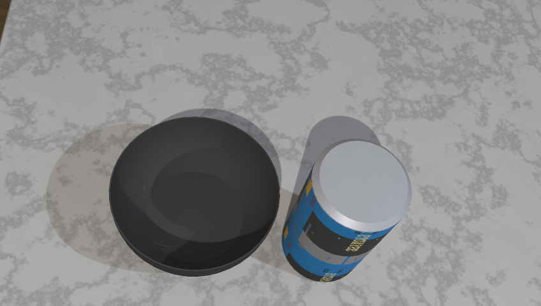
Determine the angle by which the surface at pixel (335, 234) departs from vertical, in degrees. 0
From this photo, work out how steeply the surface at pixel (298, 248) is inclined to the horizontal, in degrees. 90
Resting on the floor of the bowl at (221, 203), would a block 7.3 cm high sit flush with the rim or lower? no
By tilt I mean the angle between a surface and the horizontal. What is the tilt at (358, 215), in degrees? 0
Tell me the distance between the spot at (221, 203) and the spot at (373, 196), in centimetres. 15.2
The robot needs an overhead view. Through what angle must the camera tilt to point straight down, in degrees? 30
